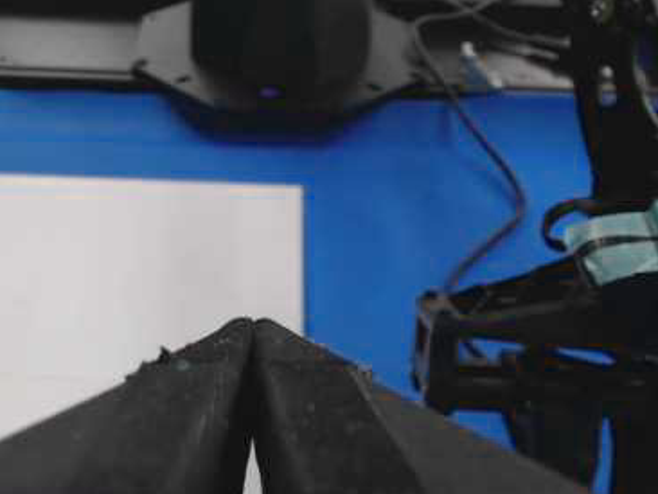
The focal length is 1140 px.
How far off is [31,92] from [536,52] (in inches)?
13.47

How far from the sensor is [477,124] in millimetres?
716

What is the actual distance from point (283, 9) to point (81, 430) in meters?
0.624

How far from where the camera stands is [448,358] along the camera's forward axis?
34.3 cm

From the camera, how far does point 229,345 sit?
0.110m

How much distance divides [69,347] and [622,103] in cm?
25.7

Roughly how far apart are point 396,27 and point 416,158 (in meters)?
0.153

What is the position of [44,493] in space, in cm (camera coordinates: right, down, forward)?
(-1.6, 1.4, 6.1)

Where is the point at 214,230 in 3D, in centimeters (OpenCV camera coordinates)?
(-5.9, -0.8, 58.9)

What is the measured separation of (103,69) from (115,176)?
0.422 ft

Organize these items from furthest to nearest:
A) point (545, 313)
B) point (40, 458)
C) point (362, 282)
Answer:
point (362, 282), point (545, 313), point (40, 458)

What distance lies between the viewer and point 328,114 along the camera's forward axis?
691mm

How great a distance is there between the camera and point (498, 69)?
2.565 feet

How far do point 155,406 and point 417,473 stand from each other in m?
0.024

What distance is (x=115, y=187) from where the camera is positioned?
0.619 m

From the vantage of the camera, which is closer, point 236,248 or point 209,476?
point 209,476

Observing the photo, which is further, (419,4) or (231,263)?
(419,4)

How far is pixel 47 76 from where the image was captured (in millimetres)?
717

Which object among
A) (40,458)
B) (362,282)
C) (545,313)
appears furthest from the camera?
(362,282)

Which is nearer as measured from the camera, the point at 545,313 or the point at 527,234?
the point at 545,313

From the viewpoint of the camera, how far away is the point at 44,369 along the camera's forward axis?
1.591 ft

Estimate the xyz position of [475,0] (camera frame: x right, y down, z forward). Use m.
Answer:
(0.104, -0.176, 0.841)

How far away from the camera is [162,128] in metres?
0.685
